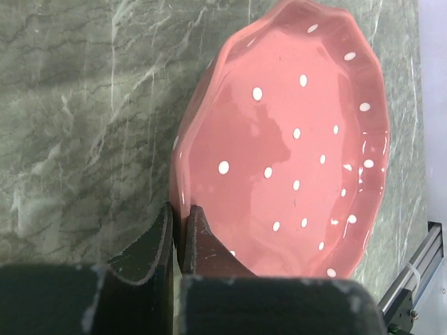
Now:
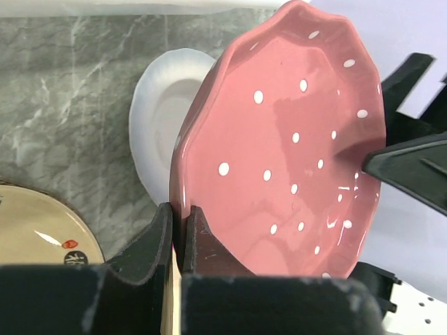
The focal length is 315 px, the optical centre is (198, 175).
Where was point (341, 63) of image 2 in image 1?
moved
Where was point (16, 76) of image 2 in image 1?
[21, 94]
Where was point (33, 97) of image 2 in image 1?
[47, 126]
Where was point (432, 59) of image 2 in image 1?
out of view
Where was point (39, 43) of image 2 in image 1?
[61, 39]
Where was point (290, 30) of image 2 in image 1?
moved
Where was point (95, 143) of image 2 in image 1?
[141, 189]
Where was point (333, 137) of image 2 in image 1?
moved
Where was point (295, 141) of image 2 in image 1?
moved
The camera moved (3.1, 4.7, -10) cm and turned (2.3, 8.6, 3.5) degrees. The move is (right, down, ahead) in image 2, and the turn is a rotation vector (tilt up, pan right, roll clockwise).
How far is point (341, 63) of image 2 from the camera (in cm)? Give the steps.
In image 1: it moved, so can't triangulate
Depth by eye ≈ 20.5 cm
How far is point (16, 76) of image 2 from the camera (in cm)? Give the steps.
In image 1: (21, 94)
Lens distortion: small
Without the rotation = (21, 94) rotated by (-2.3, -8.6, -3.5) degrees = (-50, 113)
Disparity in x = -50 − 16 = -66 px
Pixels from centre = -50 − 198 = -248 px
Depth = (focal length × move right − pixels from centre × move ahead) / disparity = (315 × 3.1 − (-248) × (-10)) / (-66) = (976.5 − 2480) / (-66) = -1503.5 / (-66) = 22.8 cm
